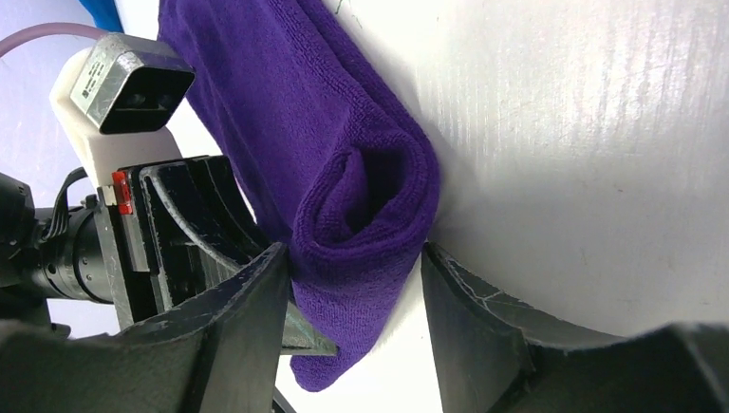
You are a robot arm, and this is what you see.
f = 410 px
farther from viewpoint the surface at (165, 303) vs the surface at (358, 19): the surface at (165, 303)
the surface at (538, 160) depth: 10.6cm
the surface at (165, 303) → the surface at (457, 49) length: 16.6cm
the surface at (268, 321) observed depth: 11.2cm
the surface at (358, 19) / the surface at (538, 160) distance: 8.4cm
